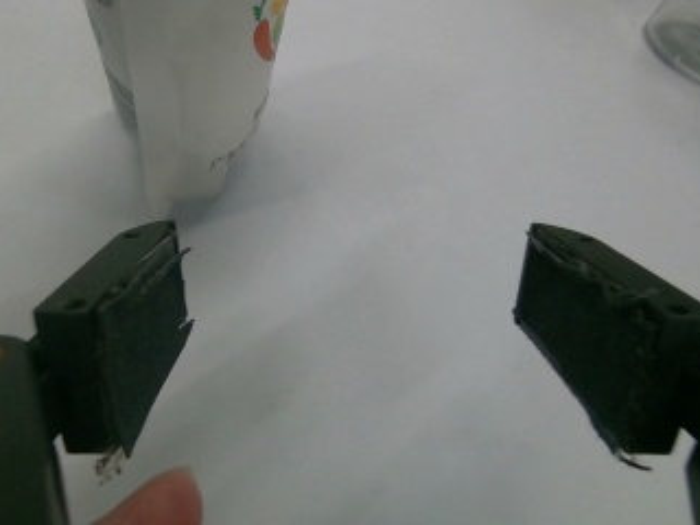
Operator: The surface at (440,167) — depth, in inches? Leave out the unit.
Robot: 8.0
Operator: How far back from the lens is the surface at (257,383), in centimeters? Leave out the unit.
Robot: 13.7
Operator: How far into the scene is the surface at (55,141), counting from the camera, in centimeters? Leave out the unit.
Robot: 16.3
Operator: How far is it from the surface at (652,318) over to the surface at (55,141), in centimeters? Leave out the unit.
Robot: 18.3
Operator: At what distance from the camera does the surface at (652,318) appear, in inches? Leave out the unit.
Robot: 3.0
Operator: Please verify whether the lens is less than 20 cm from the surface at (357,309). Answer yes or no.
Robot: Yes.
